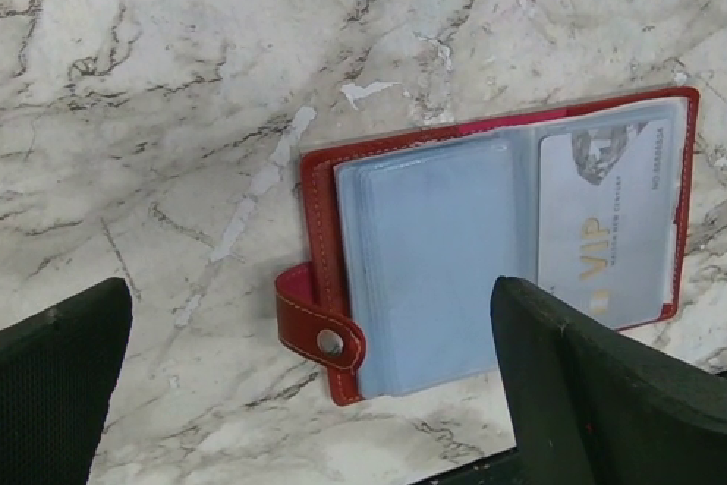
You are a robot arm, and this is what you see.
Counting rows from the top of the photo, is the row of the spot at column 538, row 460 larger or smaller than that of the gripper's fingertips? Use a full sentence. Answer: The row number is larger for the spot at column 538, row 460.
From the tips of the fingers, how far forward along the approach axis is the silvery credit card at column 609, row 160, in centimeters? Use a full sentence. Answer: The silvery credit card at column 609, row 160 lies ahead of the gripper tips, along the gripper axis, by 8.6 centimeters.
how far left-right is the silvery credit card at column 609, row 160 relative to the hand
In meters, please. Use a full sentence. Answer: The lateral move that lines the hand up with the silvery credit card at column 609, row 160 is 0.109 meters right.
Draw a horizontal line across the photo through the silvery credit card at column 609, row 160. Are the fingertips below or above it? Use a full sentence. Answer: The fingertips appear below the silvery credit card at column 609, row 160 in the photo.
